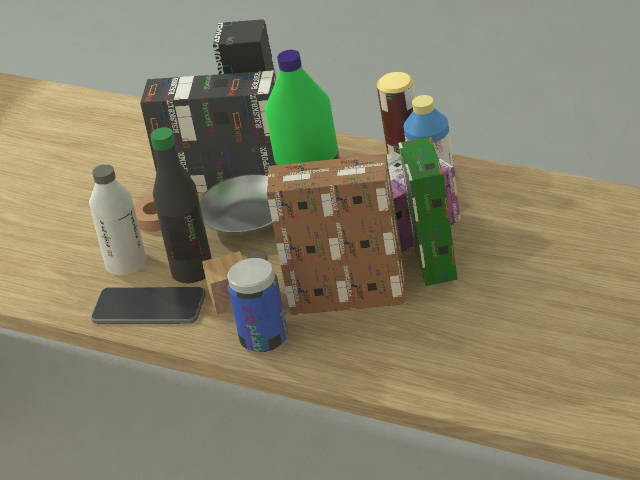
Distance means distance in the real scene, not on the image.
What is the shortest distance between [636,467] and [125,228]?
0.82 metres

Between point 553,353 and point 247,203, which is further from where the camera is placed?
point 247,203

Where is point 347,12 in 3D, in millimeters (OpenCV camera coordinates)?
(60, -494, 4759)

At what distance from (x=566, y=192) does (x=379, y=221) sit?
14.06 inches

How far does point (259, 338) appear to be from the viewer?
2.87m

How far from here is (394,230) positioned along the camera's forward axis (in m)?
2.86

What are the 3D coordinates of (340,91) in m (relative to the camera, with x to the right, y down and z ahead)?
(0.042, -0.306, 4.508)

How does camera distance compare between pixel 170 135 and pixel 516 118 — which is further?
pixel 516 118

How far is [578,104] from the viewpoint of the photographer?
4343 mm

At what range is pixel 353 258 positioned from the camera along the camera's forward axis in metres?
2.88

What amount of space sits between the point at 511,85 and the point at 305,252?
5.376 feet

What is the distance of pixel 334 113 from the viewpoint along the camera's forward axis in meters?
4.45

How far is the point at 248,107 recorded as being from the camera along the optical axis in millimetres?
3109

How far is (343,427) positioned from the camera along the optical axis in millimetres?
3672

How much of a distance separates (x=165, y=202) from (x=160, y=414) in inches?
34.91

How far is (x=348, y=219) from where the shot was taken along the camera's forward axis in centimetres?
284.6

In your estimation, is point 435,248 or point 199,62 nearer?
point 435,248

